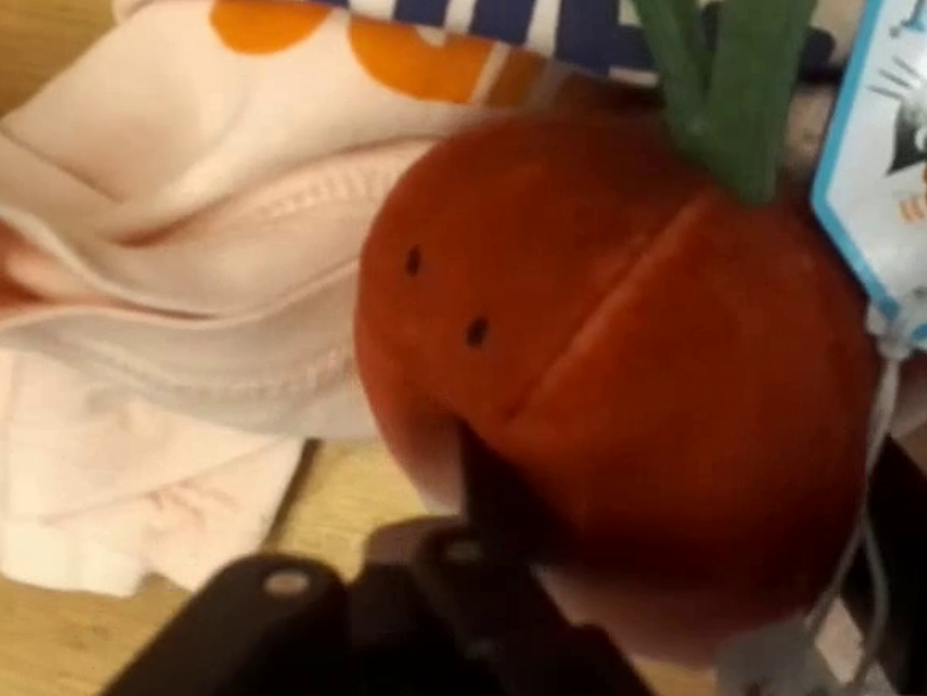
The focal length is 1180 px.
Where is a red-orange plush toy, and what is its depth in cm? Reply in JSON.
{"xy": [608, 315], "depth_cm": 13.0}
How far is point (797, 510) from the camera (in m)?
0.132
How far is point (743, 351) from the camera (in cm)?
12.9
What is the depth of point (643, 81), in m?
0.157
